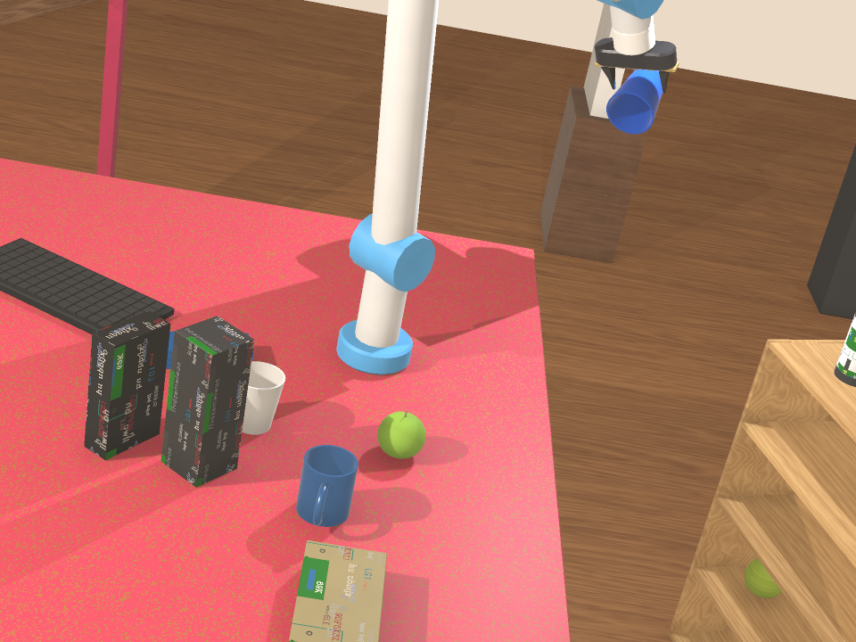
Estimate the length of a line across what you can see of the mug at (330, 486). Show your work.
True size ≈ 6.5 cm
Opposite edges: (301, 481), (353, 490)
Apparent size = √((353 - 301)² + (490 - 481)²) = 53 px
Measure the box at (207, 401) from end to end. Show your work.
True size ≈ 21.3 cm
Opposite edges: (198, 486), (216, 317)
Apparent size = √((216 - 198)² + (486 - 317)²) = 170 px
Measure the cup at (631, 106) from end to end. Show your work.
True size ≈ 10.3 cm
Opposite edges: (623, 131), (644, 70)
Apparent size = √((644 - 623)² + (131 - 70)²) = 65 px
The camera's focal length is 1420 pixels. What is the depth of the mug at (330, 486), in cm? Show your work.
Depth = focal length · true size / apparent size = 1420 · 6.5 / 53 = 174.2 cm
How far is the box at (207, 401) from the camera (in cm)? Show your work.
Depth = focal length · true size / apparent size = 1420 · 21.3 / 170 = 177.9 cm
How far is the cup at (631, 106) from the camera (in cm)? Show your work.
Depth = focal length · true size / apparent size = 1420 · 10.3 / 65 = 225.0 cm
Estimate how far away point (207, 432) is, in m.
1.729
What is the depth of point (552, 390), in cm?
359.8
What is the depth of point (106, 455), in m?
1.774
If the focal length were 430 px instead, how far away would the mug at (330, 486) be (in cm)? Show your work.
Depth = focal length · true size / apparent size = 430 · 6.5 / 53 = 52.7 cm
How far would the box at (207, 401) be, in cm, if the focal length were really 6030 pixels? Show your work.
Depth = focal length · true size / apparent size = 6030 · 21.3 / 170 = 755.5 cm
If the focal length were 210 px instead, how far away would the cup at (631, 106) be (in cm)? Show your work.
Depth = focal length · true size / apparent size = 210 · 10.3 / 65 = 33.3 cm
